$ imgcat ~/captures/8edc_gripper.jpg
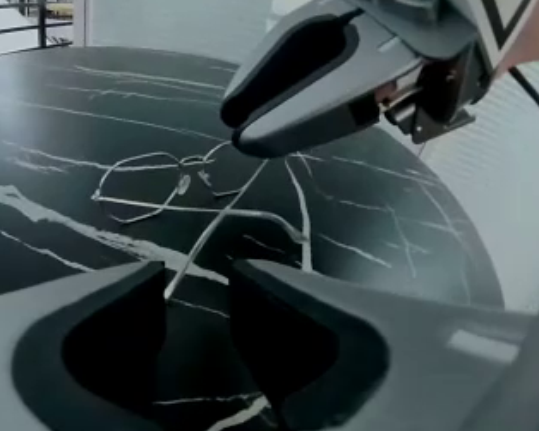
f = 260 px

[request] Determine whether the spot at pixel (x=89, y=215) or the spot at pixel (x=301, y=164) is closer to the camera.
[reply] spot at pixel (x=89, y=215)
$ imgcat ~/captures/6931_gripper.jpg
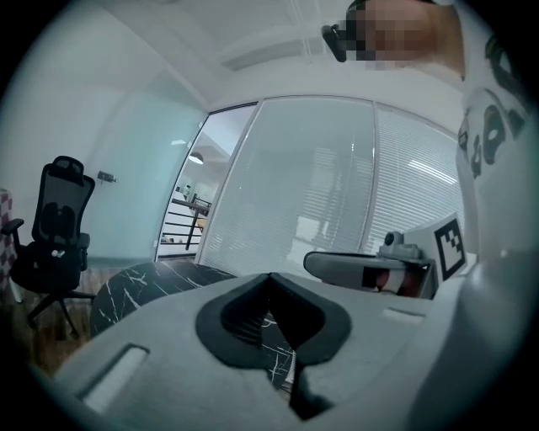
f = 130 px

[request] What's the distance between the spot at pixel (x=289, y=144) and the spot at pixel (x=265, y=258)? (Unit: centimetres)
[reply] 90.0
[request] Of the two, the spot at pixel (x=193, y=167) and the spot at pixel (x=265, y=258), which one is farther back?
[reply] spot at pixel (x=193, y=167)
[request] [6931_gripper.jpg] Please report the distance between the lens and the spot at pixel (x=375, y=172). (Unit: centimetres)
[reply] 68.3
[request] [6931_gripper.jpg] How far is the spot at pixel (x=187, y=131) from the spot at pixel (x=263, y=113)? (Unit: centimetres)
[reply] 114.8
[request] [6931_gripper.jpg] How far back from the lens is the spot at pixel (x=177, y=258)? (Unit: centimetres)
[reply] 203.3
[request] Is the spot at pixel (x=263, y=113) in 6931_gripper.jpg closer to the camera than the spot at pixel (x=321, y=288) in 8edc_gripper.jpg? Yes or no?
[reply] no
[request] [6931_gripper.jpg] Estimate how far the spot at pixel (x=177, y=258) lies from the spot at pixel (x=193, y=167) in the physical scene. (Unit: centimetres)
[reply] 177.4
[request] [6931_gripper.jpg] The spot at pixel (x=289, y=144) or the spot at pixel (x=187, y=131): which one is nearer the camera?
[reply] spot at pixel (x=289, y=144)
